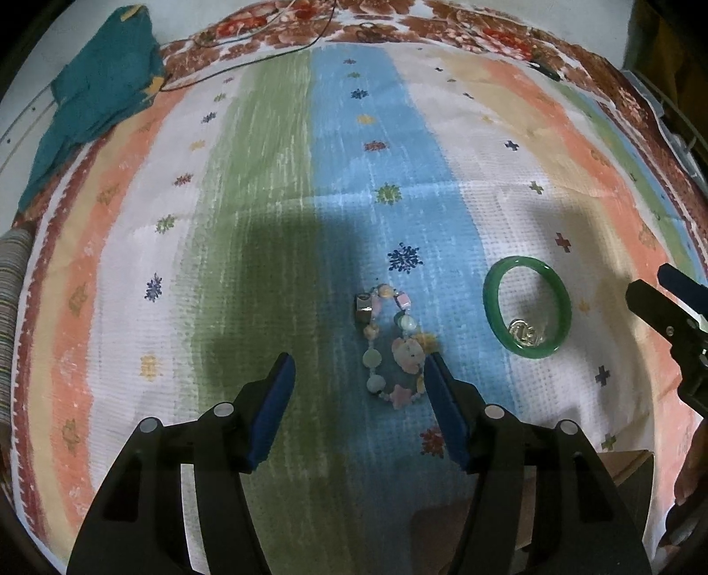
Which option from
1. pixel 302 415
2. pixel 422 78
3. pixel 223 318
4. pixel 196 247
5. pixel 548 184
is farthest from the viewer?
pixel 422 78

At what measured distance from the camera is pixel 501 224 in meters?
0.184

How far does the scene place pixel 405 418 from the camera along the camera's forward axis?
13.8 cm

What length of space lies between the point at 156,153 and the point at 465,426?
38.1 centimetres

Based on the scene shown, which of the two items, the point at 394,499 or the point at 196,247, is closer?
the point at 394,499

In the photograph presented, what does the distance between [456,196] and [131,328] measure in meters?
0.271

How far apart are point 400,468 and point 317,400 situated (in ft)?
0.198

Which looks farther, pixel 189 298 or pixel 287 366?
pixel 189 298

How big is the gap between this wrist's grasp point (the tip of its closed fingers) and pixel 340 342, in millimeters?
27

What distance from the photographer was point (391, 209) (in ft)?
0.625

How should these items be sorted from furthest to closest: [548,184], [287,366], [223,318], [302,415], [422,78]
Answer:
1. [422,78]
2. [548,184]
3. [223,318]
4. [302,415]
5. [287,366]

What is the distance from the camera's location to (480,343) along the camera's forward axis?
0.504ft

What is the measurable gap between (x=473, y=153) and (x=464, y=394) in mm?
221

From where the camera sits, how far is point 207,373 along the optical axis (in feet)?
0.466

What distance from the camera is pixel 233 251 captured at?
17.7cm

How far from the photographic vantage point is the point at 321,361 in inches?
5.87

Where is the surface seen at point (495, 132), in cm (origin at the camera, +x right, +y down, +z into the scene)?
(14.8, -17.2, 23.0)

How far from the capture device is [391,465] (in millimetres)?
127

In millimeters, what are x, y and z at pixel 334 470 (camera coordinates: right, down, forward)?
(-13, 97, 124)

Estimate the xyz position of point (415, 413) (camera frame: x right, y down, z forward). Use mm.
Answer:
(32, 68, 139)

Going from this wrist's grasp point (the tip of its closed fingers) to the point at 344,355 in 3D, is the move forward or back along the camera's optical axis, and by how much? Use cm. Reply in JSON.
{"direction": "forward", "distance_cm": 2.1}

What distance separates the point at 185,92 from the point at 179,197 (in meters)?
0.301

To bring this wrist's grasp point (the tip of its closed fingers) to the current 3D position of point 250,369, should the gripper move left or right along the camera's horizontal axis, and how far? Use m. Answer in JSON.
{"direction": "left", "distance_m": 0.063}

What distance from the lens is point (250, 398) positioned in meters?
0.082

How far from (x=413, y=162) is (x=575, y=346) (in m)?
0.195

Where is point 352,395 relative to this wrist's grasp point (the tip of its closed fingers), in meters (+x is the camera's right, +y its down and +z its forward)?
(-0.003, 0.022, 0.012)

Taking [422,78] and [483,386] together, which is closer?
[483,386]
